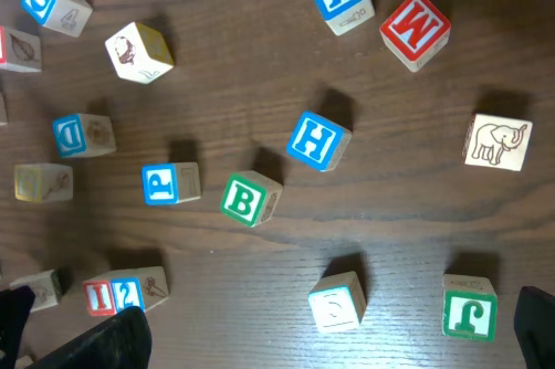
Are my finger tips less than 30 cm off from the blue-edged cube @ (321, 138)? yes
How far to the side of the end effector does the elephant block @ (498, 134) lie in centimetres? right: 9.8 cm
If we only count the gripper's forward direction, how far is the elephant block @ (498, 134) from the fingertips in centimetres? 12.7 cm
